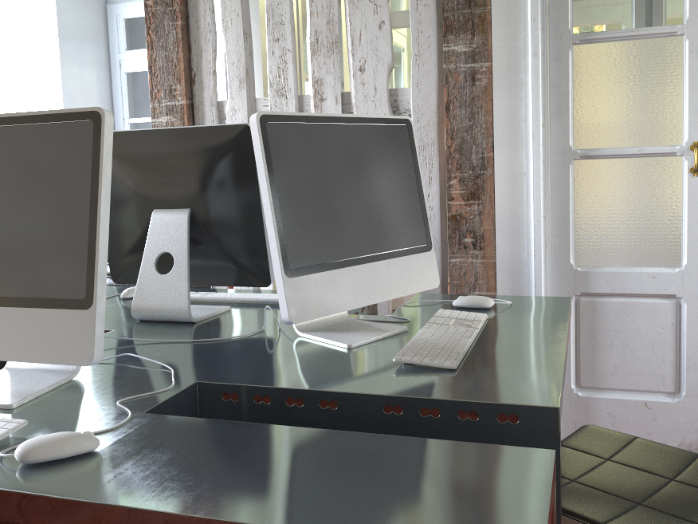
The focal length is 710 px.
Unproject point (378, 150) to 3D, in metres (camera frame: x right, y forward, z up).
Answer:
(0.07, 1.59, 0.25)

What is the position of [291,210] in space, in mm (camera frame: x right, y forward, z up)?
(-114, 1386, 101)

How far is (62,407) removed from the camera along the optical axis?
116 cm

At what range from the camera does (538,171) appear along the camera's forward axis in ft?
8.28

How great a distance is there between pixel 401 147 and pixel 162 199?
0.63 metres

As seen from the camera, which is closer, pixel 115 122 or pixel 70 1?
pixel 70 1

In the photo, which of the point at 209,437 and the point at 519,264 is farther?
the point at 519,264

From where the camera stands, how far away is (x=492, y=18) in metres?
2.52

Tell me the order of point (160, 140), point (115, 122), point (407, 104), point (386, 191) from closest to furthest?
point (386, 191) < point (160, 140) < point (407, 104) < point (115, 122)

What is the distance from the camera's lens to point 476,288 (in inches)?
106

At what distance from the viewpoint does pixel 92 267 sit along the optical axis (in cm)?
113

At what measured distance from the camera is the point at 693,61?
7.79 feet

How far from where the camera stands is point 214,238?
1.79m

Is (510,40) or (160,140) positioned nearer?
(160,140)

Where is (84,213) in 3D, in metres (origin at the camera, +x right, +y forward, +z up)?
(-0.43, 1.14, 0.08)

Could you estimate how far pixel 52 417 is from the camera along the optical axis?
44.0 inches

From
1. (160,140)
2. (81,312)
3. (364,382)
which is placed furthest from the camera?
(160,140)

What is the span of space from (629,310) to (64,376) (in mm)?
1997

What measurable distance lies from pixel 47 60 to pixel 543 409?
20.4ft

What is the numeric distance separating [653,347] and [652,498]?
1320 millimetres

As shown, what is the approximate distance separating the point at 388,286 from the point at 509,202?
46.6 inches

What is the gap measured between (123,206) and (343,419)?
96 centimetres

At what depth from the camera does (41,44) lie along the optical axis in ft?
20.3
